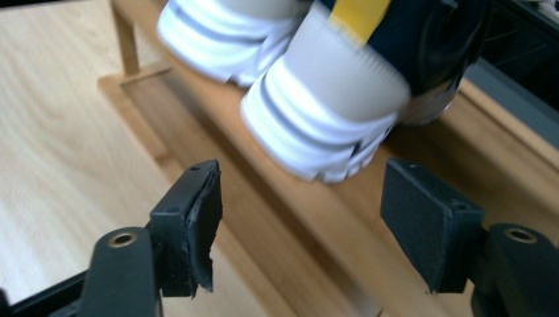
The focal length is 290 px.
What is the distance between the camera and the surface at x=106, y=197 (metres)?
Approximately 0.308 m.
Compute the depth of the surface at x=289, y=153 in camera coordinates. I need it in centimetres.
Depth: 15.4 cm.
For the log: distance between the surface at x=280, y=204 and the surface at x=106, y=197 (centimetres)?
My estimate is 19.5 cm.
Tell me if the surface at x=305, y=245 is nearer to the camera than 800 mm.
Yes
